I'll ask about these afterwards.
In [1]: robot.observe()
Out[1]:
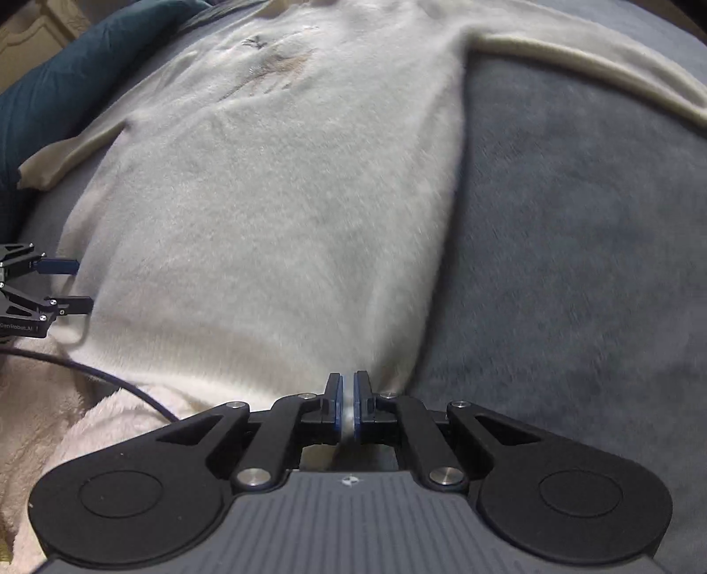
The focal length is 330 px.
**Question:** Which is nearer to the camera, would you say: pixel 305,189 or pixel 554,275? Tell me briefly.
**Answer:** Closer: pixel 554,275

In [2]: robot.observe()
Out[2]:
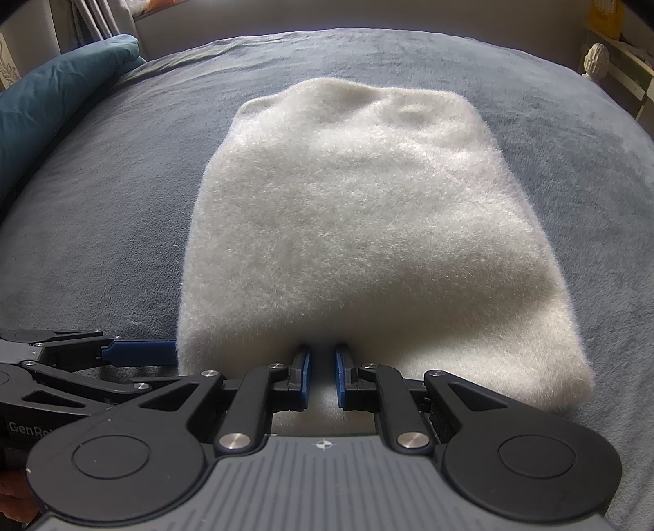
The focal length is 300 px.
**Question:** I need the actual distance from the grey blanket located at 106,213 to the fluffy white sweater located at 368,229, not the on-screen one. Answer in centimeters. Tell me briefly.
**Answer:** About 28.3cm, straight-line.

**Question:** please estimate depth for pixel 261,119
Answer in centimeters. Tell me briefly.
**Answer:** Approximately 20.7cm.

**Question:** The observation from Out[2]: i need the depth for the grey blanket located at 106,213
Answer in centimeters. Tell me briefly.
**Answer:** Around 25.9cm.

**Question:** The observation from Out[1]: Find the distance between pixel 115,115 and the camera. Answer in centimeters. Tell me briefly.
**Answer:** That's 41.1cm.

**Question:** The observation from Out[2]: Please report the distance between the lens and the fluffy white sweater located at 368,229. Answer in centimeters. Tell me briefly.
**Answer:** The camera is 15.1cm from the fluffy white sweater located at 368,229.

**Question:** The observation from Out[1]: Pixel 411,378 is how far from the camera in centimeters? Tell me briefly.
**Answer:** Close to 16.7cm.

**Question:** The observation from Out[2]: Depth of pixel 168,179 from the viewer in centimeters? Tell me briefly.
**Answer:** Close to 26.9cm.

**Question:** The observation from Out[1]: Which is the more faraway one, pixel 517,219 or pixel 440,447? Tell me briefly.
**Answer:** Pixel 517,219 sits farther back.

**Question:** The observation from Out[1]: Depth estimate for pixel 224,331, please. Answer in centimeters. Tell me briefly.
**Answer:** Its depth is about 19.6cm.

